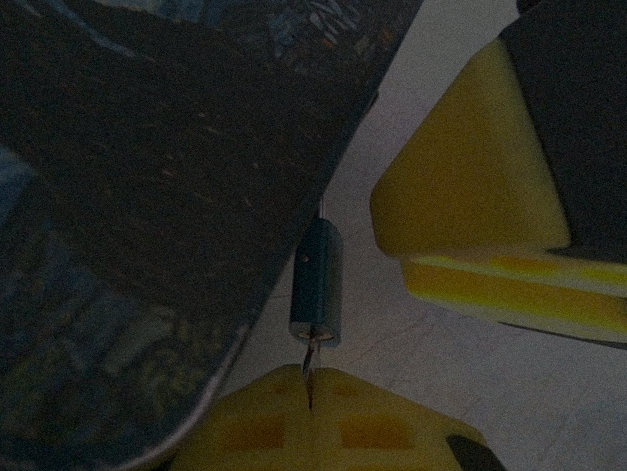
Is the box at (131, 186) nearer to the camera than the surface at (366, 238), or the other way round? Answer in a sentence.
Between the surface at (366, 238) and the box at (131, 186), the one that comes first in depth is the box at (131, 186).
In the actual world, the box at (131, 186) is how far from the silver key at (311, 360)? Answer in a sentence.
The 3D distance between the box at (131, 186) and the silver key at (311, 360) comes to 0.06 m.
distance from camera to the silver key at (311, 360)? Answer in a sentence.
The z-distance from the camera to the silver key at (311, 360) is 0.09 m.
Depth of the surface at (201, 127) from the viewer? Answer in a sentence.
The distance from the camera to the surface at (201, 127) is 0.06 m.
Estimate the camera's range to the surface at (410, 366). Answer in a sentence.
The surface at (410, 366) is at a depth of 0.16 m.
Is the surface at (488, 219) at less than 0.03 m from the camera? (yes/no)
No.
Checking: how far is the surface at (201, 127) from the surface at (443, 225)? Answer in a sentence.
The 3D distance between the surface at (201, 127) and the surface at (443, 225) comes to 0.04 m.
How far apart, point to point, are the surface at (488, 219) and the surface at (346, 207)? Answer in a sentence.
Measured point to point, the surface at (488, 219) and the surface at (346, 207) are 0.12 m apart.
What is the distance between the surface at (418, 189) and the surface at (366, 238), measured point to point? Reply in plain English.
Straight-line distance, the surface at (418, 189) to the surface at (366, 238): 0.10 m.
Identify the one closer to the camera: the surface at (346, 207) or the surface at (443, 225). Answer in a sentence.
Of the surface at (346, 207) and the surface at (443, 225), nearest the camera position is the surface at (443, 225).
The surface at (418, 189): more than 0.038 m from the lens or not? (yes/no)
Yes.
